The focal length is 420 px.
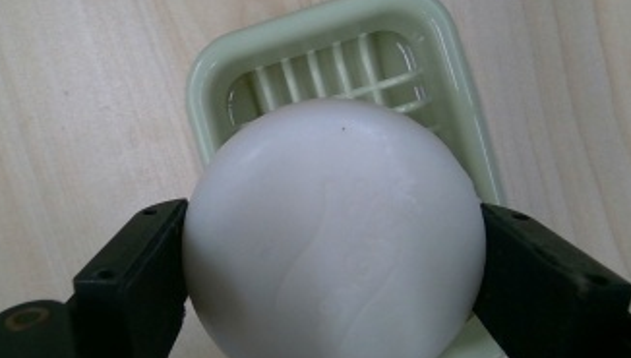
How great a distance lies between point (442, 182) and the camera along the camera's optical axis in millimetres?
81

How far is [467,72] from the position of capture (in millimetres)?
129

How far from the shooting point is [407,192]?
7.8 cm

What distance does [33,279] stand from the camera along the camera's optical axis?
16.0cm

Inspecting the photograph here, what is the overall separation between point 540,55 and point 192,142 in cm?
13.4

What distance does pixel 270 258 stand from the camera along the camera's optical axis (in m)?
0.078

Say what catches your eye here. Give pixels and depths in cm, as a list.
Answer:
- white ball (333, 246): 7.7 cm
- pale green slatted tray (217, 88): 13.0 cm

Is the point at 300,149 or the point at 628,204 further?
the point at 628,204

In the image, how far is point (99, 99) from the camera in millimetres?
158

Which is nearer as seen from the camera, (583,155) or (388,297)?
(388,297)

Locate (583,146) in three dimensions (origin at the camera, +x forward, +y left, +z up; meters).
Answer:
(0.164, -0.100, 0.012)

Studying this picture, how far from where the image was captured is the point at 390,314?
0.079 metres

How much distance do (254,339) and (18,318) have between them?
0.040m

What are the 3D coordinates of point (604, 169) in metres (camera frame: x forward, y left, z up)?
(0.165, -0.108, 0.003)

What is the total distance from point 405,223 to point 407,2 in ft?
0.255

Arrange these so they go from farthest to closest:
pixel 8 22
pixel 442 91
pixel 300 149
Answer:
pixel 8 22 → pixel 442 91 → pixel 300 149

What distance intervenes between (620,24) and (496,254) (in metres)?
0.127

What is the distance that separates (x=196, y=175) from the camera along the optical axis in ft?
0.528
